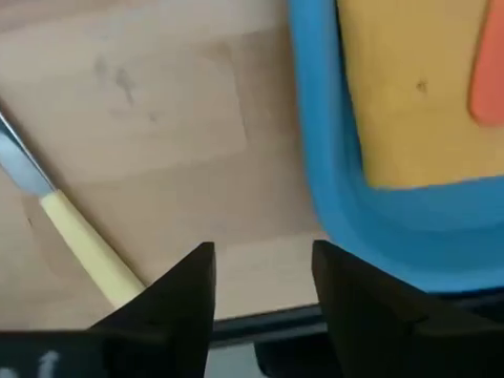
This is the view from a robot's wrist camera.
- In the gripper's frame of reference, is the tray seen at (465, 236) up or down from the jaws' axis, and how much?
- 2.9cm down
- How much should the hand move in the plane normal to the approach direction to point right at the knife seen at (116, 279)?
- 7.6cm to the left / 5.9cm down
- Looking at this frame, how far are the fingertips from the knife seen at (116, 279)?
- 11.9cm
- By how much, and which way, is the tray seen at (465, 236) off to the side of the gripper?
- 11.6cm to the right
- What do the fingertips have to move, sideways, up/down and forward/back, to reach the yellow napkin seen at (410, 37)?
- 6.3cm to the right / 6.8cm up / 5.4cm forward
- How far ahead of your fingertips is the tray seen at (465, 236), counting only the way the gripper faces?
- 6.6cm
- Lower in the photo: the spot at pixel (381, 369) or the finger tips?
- the spot at pixel (381, 369)
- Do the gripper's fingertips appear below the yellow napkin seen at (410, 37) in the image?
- yes
